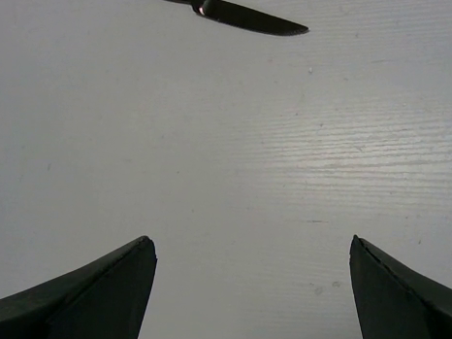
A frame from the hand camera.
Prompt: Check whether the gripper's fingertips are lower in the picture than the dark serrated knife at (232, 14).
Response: yes

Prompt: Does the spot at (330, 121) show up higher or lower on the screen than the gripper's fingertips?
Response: higher

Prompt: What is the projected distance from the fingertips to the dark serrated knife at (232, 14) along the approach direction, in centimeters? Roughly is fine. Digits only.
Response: 28

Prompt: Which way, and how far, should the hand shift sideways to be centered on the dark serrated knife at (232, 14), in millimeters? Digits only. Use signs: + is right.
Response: -29

